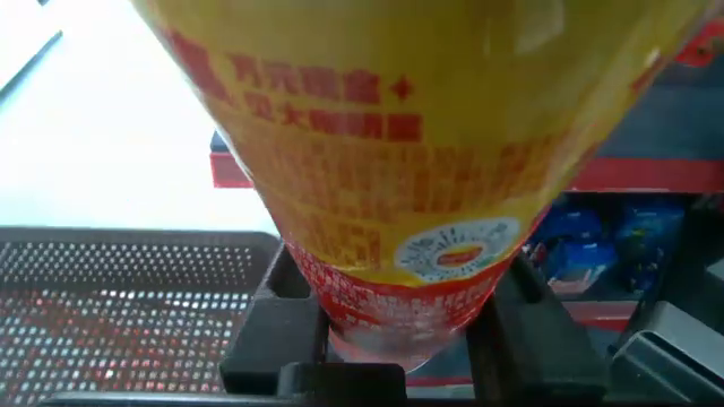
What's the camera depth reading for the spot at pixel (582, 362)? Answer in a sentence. The camera sees the spot at pixel (582, 362) at a depth of 0.065 m.
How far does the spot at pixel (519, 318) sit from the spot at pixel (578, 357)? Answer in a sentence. The straight-line distance between the spot at pixel (578, 357) and the spot at pixel (519, 318) is 0.012 m.
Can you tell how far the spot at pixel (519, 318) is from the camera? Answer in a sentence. The distance from the camera to the spot at pixel (519, 318) is 0.074 m.
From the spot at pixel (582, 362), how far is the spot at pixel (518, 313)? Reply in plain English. Straight-line distance, the spot at pixel (582, 362) to the spot at pixel (518, 313): 0.014 m.
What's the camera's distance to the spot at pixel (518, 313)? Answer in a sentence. The distance between the lens and the spot at pixel (518, 313) is 0.075 m.
